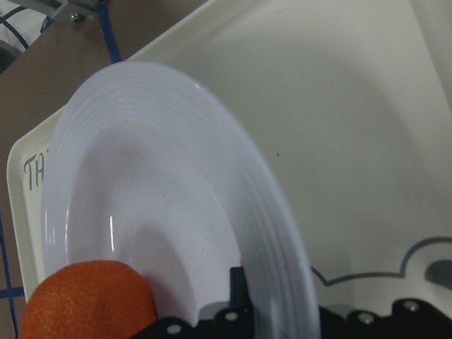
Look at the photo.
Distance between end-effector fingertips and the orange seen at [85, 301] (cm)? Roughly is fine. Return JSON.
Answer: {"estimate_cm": 8}
